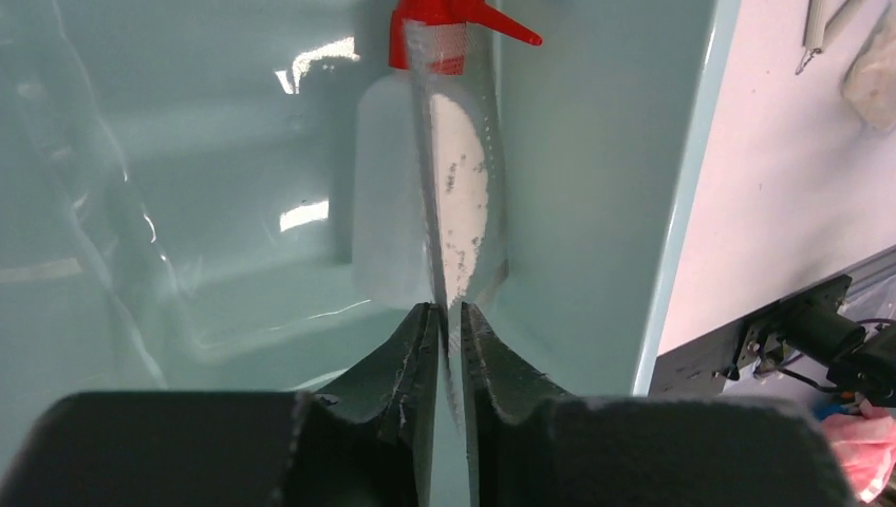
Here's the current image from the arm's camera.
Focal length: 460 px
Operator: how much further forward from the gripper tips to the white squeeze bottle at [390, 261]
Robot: Approximately 7.8 centimeters
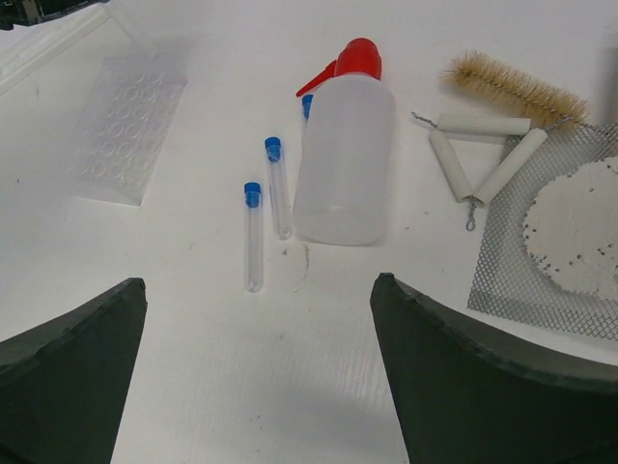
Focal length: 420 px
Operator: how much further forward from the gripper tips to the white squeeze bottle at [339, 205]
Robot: Approximately 9.0 centimeters
